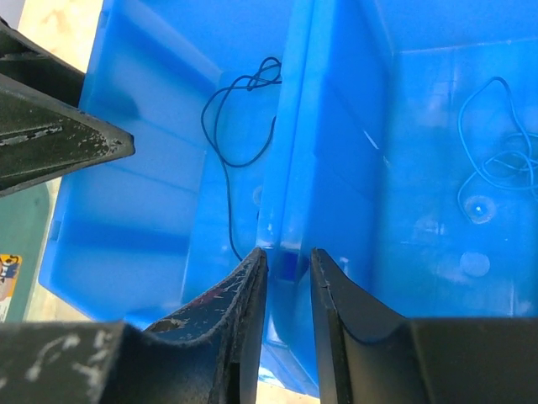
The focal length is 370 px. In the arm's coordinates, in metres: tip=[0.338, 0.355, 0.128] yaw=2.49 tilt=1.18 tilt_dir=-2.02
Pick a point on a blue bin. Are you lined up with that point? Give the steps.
Blue bin: pixel (463, 240)
Where the gripper would land, going straight down: (289, 254)
Gap right in the image: about 0.066 m
Gap up in the image: about 0.018 m
Image right, in the arm's axes = (cos(yaw), sin(yaw)) = (cos(2.49), sin(2.49)) = (-0.795, 0.606)
Image up, in the arm's axes = (-sin(yaw), cos(yaw)) = (-0.606, -0.795)
Move = gap right * image right + gap up * image up = 0.066 * (-0.795, 0.606) + 0.018 * (-0.606, -0.795) = (-0.063, 0.026) m
New position = tip + move = (0.338, 0.355) + (-0.063, 0.026) = (0.275, 0.381) m
Distance to move = sqrt((-0.063)^2 + 0.026^2) = 0.068 m
Lined up (within 0.02 m)? 0.068 >= 0.02, so no
